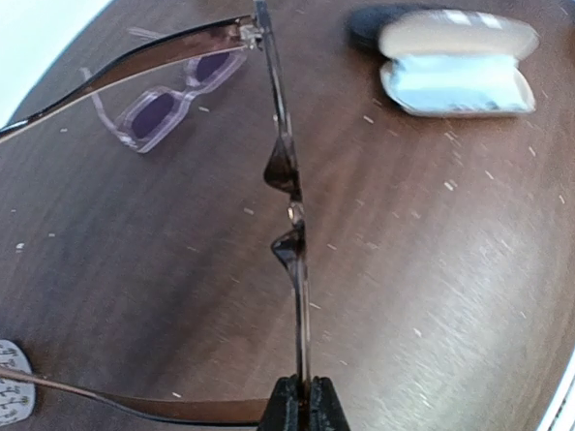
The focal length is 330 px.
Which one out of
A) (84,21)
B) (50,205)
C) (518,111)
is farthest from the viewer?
(84,21)

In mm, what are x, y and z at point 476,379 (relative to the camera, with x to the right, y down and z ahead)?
(148, 129, 204)

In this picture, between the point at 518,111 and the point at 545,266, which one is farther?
the point at 518,111

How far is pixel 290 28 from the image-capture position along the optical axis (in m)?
0.312

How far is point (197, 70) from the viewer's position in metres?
0.272

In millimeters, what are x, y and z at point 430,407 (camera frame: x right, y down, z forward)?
(108, 147, 203)

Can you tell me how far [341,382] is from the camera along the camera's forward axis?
0.710 ft

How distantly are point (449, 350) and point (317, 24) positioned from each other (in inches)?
13.26

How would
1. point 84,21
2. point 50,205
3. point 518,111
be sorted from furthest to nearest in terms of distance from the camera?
point 84,21 > point 50,205 > point 518,111

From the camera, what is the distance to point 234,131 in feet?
0.921

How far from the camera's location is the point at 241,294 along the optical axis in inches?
9.50

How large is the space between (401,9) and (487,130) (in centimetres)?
14.6

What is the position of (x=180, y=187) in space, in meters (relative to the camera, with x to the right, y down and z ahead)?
(-0.092, -0.024, 0.271)

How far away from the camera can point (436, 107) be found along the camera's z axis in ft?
0.825

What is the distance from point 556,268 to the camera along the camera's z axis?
0.717 feet

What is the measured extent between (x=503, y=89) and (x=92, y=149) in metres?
0.422

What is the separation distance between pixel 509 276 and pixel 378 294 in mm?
117

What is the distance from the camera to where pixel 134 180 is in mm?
278

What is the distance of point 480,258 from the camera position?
23.0 centimetres

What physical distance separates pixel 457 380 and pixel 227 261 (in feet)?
0.670

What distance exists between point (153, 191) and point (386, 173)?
0.201m

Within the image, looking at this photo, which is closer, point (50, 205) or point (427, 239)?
point (427, 239)

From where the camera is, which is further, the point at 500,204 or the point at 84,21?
the point at 84,21
